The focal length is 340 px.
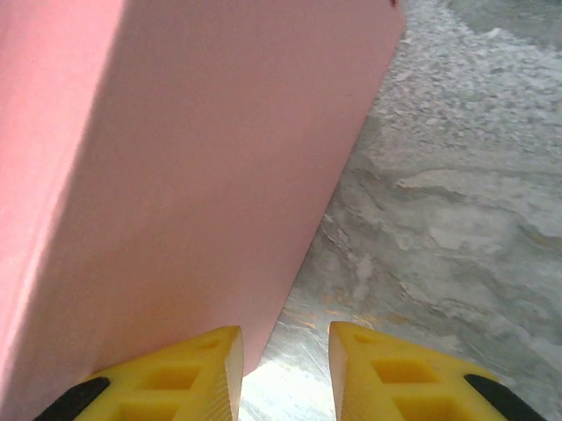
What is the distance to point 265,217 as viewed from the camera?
99 mm

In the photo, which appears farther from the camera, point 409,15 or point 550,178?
point 409,15

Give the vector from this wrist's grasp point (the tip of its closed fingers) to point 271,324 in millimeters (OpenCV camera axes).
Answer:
(-5, 11, 46)

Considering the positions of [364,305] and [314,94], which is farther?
[364,305]

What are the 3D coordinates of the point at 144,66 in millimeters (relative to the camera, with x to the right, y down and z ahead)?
(-21, -22, 51)

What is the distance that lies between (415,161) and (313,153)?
40 millimetres

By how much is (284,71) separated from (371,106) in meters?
0.062

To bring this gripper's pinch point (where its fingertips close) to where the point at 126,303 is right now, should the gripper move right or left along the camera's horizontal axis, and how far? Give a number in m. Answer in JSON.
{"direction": "left", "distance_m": 0.032}

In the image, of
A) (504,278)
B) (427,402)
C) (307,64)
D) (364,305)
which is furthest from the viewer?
(364,305)

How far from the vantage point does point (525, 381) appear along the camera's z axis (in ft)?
0.331

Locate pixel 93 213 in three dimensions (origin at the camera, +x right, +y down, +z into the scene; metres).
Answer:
(-0.030, 0.000, 0.055)

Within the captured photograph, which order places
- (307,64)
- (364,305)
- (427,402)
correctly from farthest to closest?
(364,305)
(307,64)
(427,402)

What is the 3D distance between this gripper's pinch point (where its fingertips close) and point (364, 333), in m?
0.023

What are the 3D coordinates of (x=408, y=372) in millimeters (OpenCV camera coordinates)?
(27, 34, 72)

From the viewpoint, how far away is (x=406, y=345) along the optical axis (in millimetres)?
76

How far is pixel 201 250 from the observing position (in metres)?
0.080

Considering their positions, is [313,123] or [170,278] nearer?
[170,278]

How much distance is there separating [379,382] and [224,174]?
2.04 inches

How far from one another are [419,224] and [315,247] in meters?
0.040

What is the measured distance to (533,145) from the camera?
0.104 metres

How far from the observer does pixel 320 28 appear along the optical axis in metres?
0.082

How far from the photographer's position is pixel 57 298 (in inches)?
2.18

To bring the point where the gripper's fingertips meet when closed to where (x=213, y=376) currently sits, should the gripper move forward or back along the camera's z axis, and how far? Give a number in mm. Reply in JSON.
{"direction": "back", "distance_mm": 28}

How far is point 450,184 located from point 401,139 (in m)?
0.023

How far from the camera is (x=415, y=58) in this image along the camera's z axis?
12.3cm

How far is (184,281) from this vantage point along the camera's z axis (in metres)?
0.080
